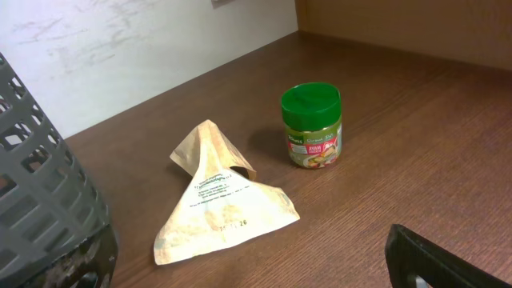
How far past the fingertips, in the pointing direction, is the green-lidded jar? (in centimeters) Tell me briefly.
The green-lidded jar is 18.9 centimeters ahead.

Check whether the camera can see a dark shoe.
No.

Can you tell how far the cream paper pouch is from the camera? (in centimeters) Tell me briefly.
Around 24.7 centimeters.

